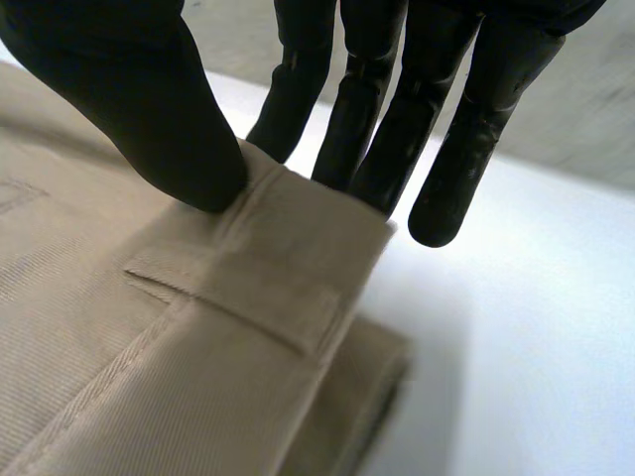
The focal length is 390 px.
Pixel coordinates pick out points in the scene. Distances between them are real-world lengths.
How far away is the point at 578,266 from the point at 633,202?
25.8cm

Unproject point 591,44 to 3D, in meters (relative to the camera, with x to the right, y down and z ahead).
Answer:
(0.326, -0.224, 0.455)

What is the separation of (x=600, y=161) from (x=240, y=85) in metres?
0.530

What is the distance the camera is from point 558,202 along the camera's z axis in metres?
0.440

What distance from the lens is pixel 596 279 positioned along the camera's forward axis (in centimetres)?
30.8

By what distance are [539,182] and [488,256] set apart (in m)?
0.253

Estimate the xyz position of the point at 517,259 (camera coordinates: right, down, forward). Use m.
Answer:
(0.161, 0.019, 0.308)

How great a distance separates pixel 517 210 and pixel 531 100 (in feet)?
0.660

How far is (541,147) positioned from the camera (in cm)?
52.0

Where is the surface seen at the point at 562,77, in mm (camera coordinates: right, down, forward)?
(307, -195, 479)

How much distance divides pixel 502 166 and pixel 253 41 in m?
0.429

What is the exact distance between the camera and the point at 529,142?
1.718ft

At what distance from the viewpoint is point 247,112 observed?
1.751 ft

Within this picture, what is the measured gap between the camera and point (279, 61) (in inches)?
24.72

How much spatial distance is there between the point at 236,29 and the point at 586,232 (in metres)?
0.577

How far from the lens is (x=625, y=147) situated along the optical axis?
481mm

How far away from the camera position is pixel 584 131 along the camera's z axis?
19.37 inches

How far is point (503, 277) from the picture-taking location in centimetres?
28.5
